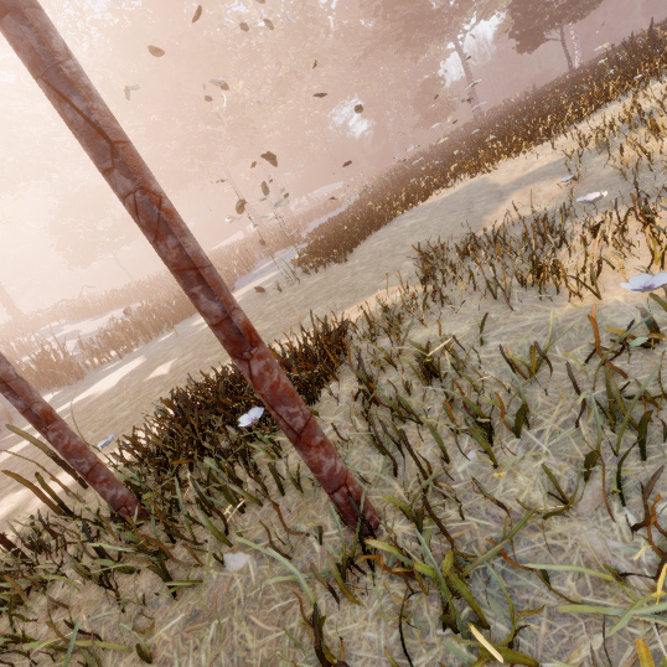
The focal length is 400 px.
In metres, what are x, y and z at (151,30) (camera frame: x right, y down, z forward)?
(-20.30, -33.95, 46.20)

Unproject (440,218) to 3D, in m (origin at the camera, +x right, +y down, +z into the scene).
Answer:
(2.55, -2.70, 9.36)

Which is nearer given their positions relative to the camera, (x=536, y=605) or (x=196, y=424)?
(x=536, y=605)

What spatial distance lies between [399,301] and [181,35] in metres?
45.6

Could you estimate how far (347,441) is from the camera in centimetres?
265

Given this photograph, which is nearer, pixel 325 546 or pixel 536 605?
pixel 536 605

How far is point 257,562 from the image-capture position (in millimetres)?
2199

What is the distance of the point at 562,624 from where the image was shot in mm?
1333

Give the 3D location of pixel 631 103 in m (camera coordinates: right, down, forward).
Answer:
(6.37, -4.89, 8.34)

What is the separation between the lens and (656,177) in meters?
5.68

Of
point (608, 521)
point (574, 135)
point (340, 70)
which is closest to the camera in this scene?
point (608, 521)

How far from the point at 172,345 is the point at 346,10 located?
6940 centimetres

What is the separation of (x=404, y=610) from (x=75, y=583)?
2.38 m

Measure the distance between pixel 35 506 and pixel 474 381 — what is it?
6.15 metres

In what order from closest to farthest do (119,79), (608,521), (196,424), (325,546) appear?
(608,521), (325,546), (196,424), (119,79)

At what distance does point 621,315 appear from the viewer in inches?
112

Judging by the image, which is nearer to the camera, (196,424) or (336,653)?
(336,653)

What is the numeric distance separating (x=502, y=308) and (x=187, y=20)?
171 ft

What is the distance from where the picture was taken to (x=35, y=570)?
3427 mm

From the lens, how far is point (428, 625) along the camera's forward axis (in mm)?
1531

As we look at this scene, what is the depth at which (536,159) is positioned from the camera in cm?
953

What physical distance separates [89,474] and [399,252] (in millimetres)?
6952

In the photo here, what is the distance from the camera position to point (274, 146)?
78.9m
